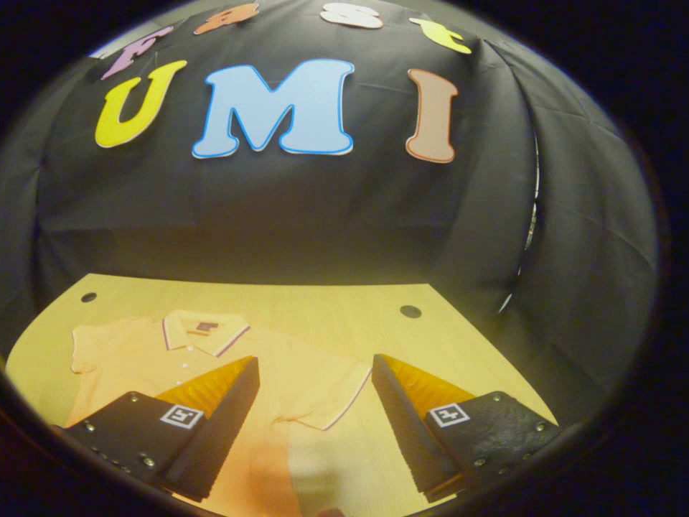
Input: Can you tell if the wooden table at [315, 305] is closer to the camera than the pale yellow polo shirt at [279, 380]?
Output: no
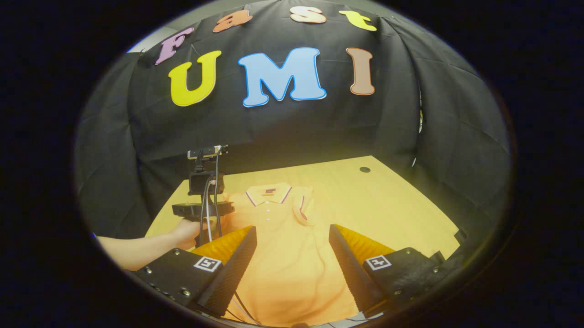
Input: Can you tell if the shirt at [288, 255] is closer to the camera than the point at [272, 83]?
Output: yes
